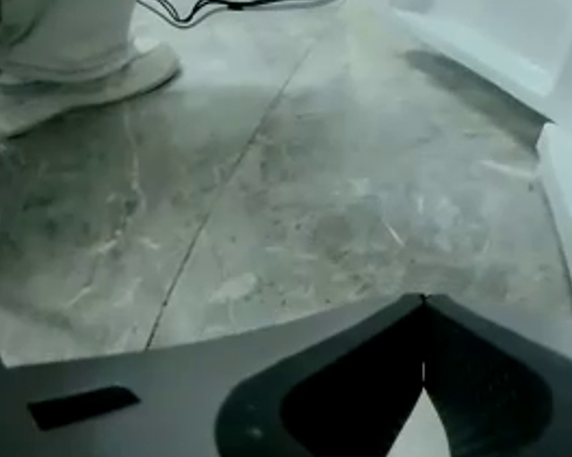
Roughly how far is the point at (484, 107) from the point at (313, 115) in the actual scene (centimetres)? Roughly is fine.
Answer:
approx. 19 cm
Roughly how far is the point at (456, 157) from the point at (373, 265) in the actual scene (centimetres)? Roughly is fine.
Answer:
approx. 13 cm
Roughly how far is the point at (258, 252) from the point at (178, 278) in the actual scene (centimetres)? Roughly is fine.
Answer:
approx. 6 cm
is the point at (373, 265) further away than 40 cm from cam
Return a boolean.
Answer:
false
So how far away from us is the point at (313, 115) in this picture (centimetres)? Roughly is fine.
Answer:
approx. 32 cm
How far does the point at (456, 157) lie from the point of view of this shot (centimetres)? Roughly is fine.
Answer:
approx. 26 cm
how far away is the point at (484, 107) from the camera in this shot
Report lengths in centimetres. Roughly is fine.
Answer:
approx. 28 cm
